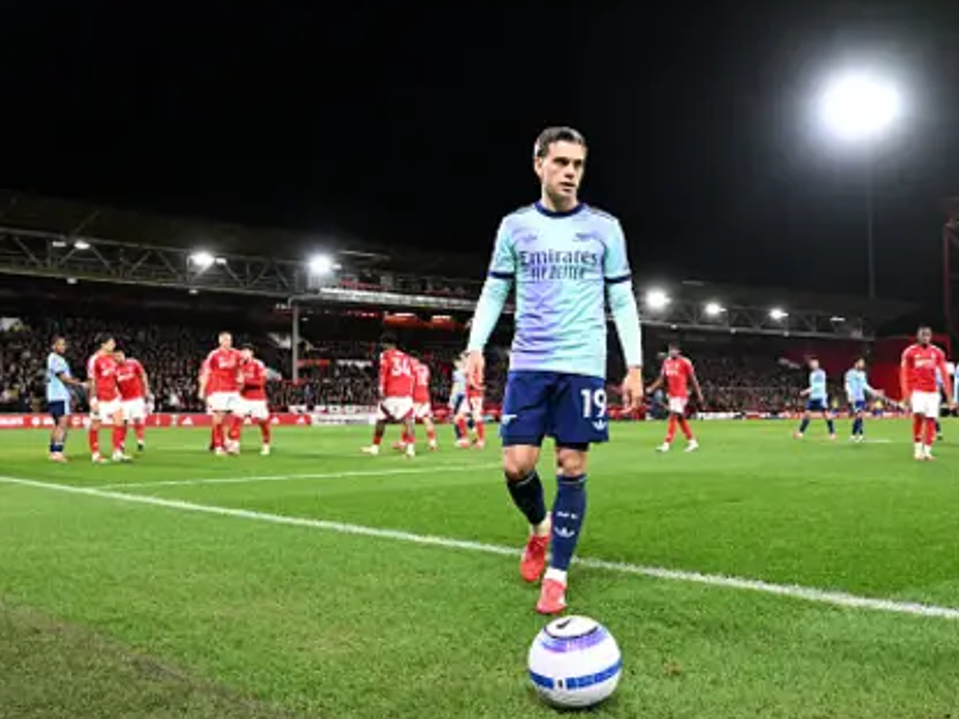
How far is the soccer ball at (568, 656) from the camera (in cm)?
304.9
